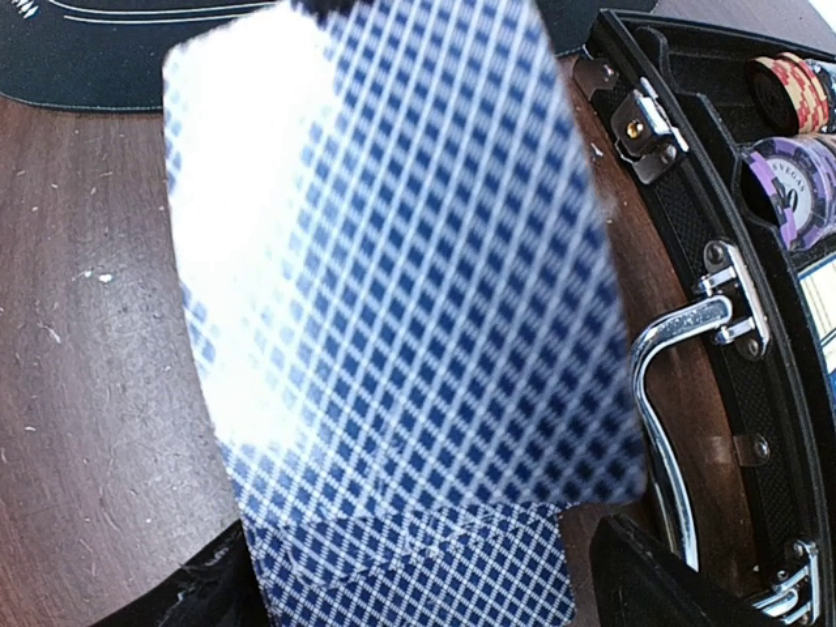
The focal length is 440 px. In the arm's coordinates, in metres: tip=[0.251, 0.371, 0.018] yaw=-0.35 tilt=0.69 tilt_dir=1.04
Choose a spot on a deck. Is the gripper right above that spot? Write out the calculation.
Deck: at (431, 581)
Spot straight below the gripper: (431, 548)
Error right in the image ≈ -0.003 m
Error up in the image ≈ -0.001 m
Image right, in the arm's axes = (cos(yaw), sin(yaw)) = (cos(-0.35), sin(-0.35)) = (0.939, -0.343)
Image up, in the arm's axes = (-sin(yaw), cos(yaw)) = (0.343, 0.939)
Move = error right × image right + error up × image up = -0.003 × (0.939, -0.343) + (-0.001) × (0.343, 0.939) = (-0.003, 0.000) m
Target = tip + move = (0.251, 0.371) + (-0.003, 0.000) = (0.248, 0.371) m
Length of the move = √((-0.003)² + 0.000²) = 0.003 m
Lined up (within 0.02 m)? 0.003 < 0.02, so yes
